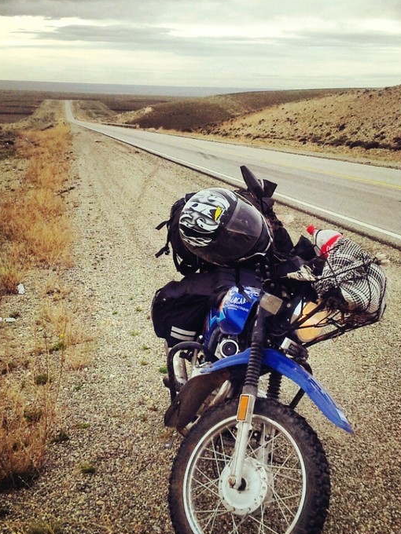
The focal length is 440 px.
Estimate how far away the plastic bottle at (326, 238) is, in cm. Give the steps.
Edges: (309, 236), (342, 236)
Actual size ≈ 17.1 cm
Size in pixels = 342 - 309 = 33 px
Depth = focal length * actual size / size in pixels = 440 * 17.1 / 33 = 228.0 cm
